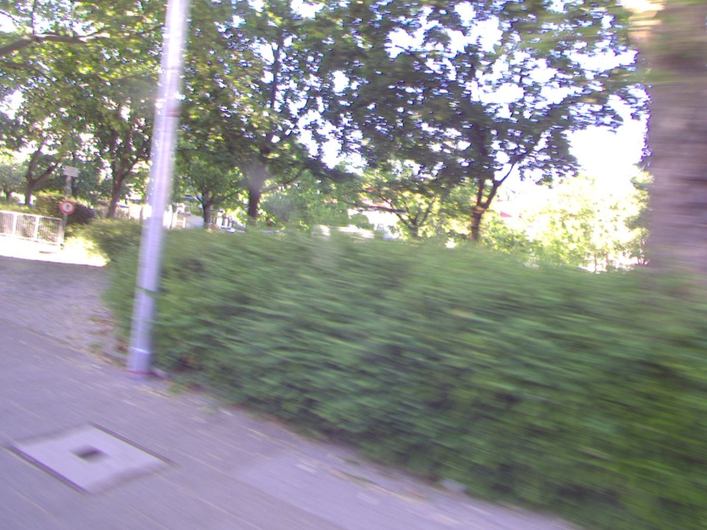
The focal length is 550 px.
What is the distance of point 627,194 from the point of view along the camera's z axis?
59888mm

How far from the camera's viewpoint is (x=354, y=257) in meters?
5.03

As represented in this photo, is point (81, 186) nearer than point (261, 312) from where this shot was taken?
No

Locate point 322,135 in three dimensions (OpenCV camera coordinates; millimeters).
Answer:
(-1077, -4402, 19593)

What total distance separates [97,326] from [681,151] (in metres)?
6.90

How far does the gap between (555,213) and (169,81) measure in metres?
50.3

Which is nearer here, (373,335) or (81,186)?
(373,335)

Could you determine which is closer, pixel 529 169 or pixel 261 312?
pixel 261 312

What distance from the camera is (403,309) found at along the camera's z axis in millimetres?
3638

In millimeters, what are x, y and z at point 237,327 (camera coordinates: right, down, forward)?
(-992, 519, 4854)

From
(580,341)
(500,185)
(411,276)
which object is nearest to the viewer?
(580,341)

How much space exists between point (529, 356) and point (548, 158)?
18468mm

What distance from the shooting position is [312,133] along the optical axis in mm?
23987

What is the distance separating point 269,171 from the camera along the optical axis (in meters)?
23.4

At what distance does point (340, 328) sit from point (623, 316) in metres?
1.84

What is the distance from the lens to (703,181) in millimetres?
3277

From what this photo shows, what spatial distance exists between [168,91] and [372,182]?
77.5 feet

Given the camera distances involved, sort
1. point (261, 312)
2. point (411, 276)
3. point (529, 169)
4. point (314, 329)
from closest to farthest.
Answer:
1. point (314, 329)
2. point (411, 276)
3. point (261, 312)
4. point (529, 169)

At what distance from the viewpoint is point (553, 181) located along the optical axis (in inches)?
781

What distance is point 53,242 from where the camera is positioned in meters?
20.5

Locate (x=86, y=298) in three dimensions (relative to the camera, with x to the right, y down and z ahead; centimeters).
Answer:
(-450, 55, 970)

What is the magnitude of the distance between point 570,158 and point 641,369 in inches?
608

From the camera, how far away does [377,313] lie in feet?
13.0
